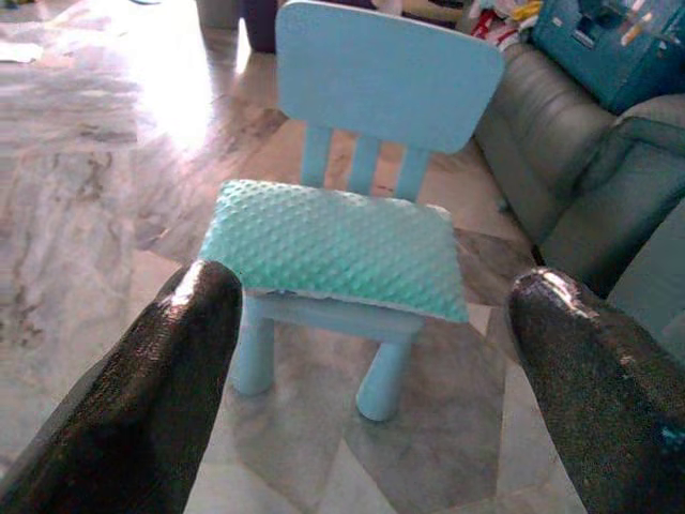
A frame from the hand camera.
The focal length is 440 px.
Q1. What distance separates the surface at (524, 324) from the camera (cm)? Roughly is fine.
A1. 10 centimetres, roughly.

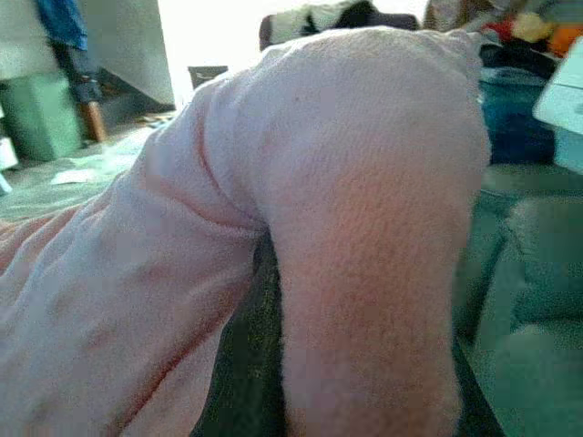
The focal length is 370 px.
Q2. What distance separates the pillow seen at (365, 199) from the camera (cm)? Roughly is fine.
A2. 6 centimetres, roughly.

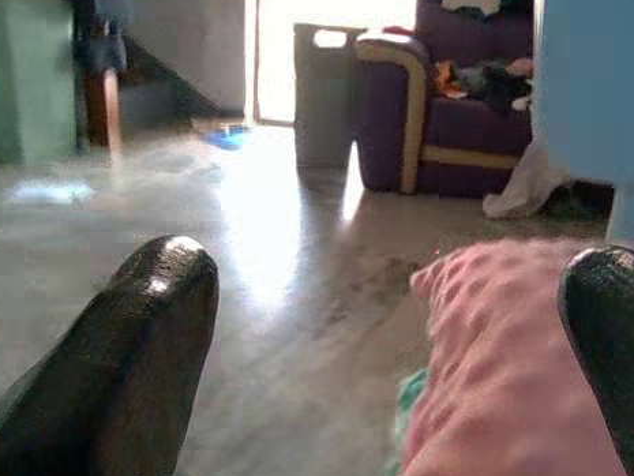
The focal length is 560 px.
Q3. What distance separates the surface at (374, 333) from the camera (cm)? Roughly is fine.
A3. 101 centimetres, roughly.

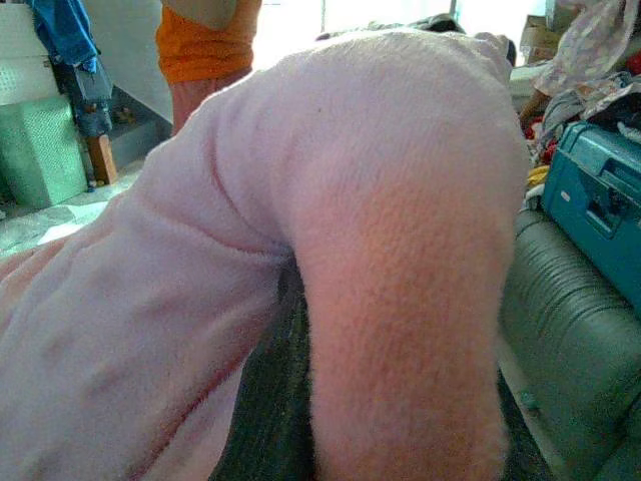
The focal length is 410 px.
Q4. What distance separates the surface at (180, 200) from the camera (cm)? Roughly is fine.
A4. 10 centimetres, roughly.

